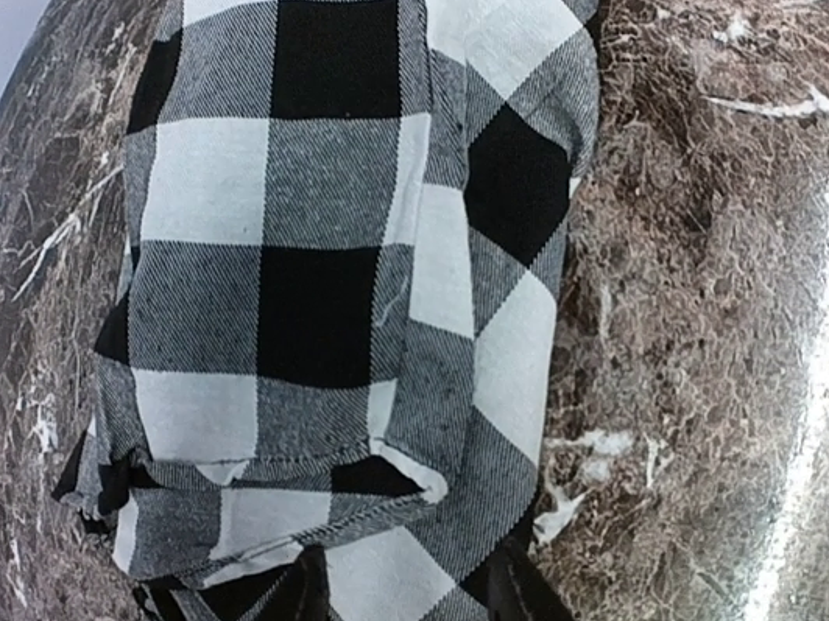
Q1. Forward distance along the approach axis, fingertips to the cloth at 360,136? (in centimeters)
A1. 9.2 centimeters

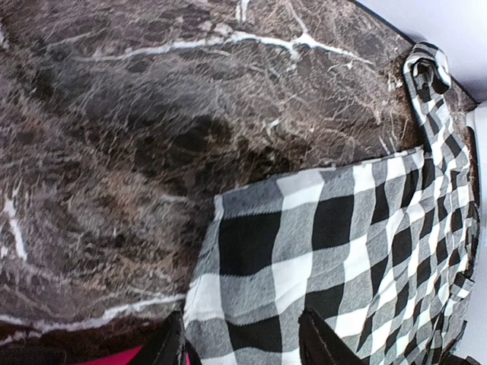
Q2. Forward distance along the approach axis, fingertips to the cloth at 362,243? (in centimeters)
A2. 11.4 centimeters

